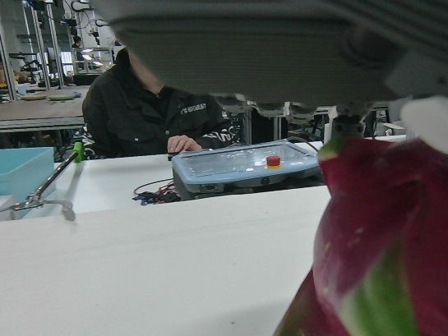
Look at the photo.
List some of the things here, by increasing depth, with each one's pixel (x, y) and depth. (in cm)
metal clamp: [34, 200]; 64.8 cm
light blue plastic bin: [22, 170]; 79.1 cm

